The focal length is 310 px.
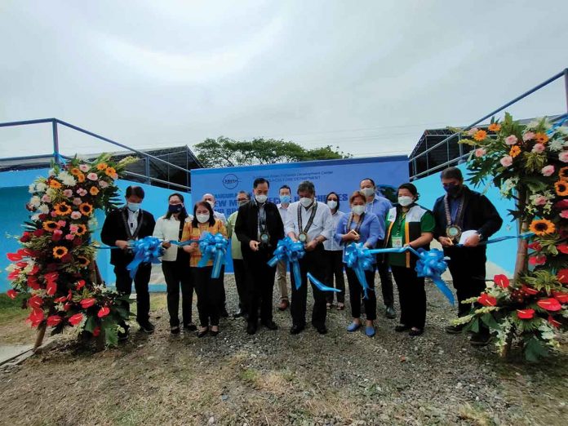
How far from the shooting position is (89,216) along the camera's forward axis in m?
3.21

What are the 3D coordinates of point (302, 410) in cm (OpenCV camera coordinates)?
(12, 132, 208)

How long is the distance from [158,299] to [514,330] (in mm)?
4719

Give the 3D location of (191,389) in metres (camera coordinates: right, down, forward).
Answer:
(-0.70, 1.34, 2.37)

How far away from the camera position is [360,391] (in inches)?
89.7

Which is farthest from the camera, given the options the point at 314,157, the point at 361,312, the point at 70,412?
the point at 314,157

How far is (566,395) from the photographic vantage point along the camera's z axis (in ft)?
6.86

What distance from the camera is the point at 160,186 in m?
8.47

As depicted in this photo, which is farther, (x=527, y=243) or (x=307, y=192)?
(x=307, y=192)

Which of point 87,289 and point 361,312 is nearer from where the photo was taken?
point 87,289

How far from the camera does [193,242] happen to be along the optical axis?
10.6ft

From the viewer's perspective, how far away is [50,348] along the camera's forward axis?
129 inches

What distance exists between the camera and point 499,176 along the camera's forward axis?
2.65 m

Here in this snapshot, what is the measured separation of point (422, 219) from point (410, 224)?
0.40ft

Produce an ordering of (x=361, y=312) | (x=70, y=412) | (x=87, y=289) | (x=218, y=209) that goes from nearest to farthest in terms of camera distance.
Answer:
1. (x=70, y=412)
2. (x=87, y=289)
3. (x=361, y=312)
4. (x=218, y=209)

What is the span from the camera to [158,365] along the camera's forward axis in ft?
9.12

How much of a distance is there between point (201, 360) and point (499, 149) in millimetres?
3167

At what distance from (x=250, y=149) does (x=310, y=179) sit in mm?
24756

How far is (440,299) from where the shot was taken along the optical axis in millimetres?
4352

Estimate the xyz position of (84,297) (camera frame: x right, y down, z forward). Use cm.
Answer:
(-196, 83, 307)

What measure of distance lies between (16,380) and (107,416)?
1263 millimetres

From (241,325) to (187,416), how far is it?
1579mm

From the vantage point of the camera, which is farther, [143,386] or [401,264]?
[401,264]
